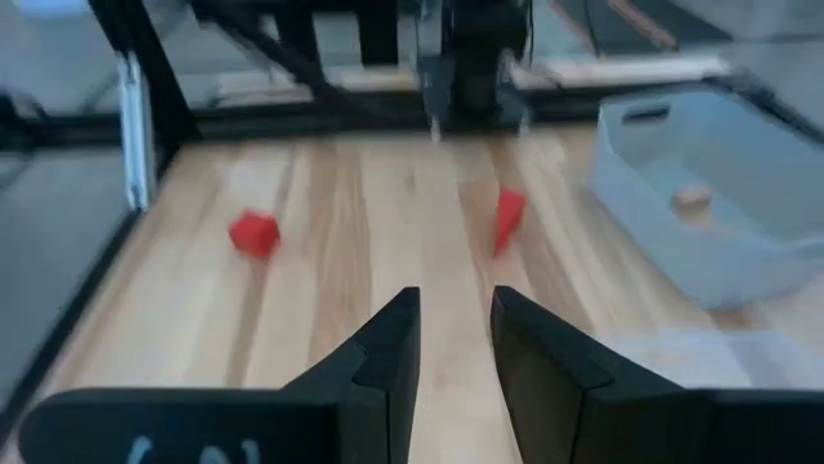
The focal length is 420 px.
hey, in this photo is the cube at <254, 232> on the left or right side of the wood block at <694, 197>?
left
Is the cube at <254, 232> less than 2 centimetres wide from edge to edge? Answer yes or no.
no
